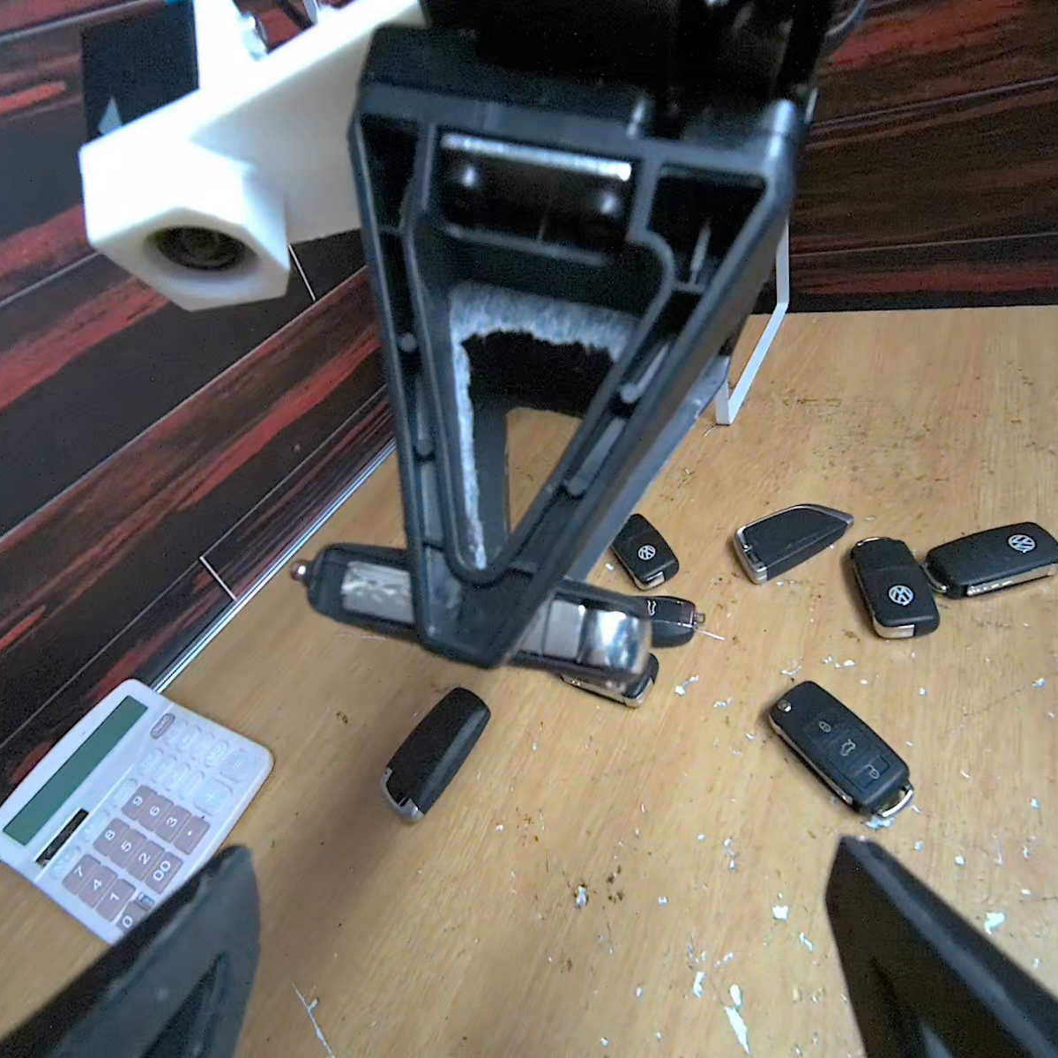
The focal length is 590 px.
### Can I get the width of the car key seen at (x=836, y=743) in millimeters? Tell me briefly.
The car key seen at (x=836, y=743): about 34 mm.

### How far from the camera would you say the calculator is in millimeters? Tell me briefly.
About 383 mm.

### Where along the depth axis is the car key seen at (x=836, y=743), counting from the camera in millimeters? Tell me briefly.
Approximately 289 mm.

